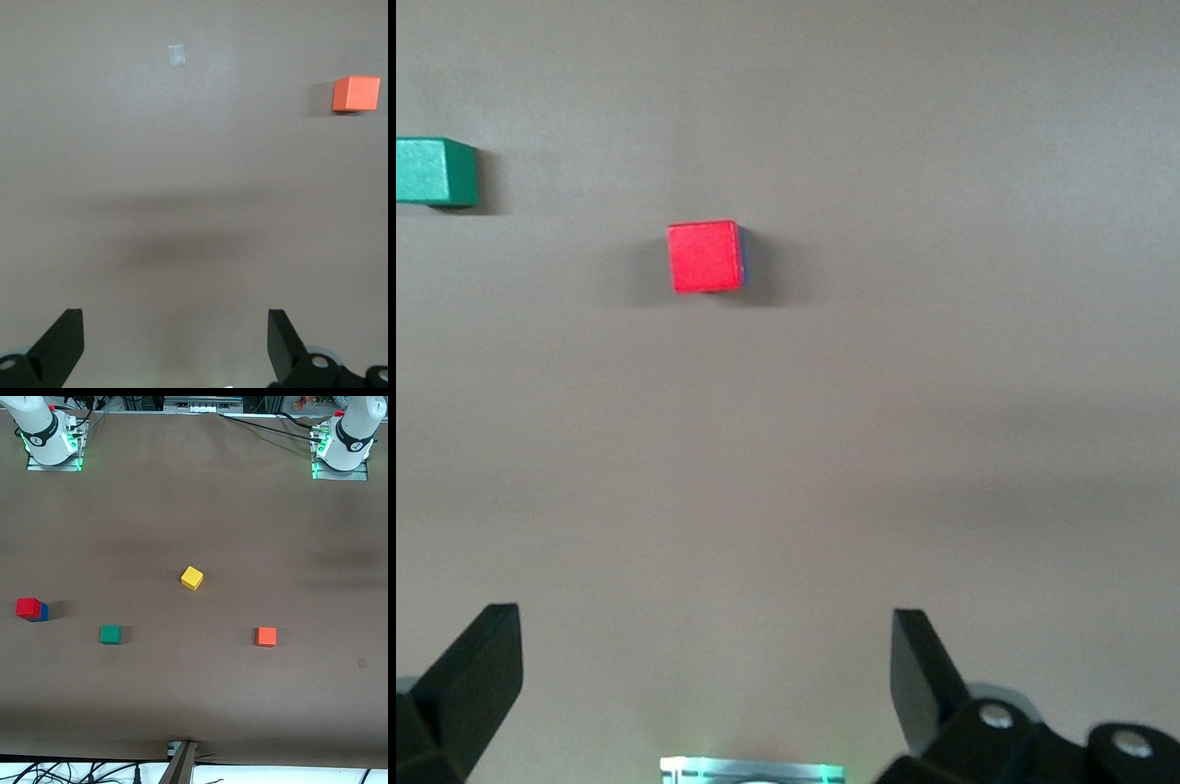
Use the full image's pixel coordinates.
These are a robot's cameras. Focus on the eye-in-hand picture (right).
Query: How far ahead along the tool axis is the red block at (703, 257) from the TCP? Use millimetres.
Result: 310mm or so.
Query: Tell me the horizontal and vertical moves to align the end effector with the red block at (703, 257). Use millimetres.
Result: 23mm to the left and 124mm up to line up with the red block at (703, 257).
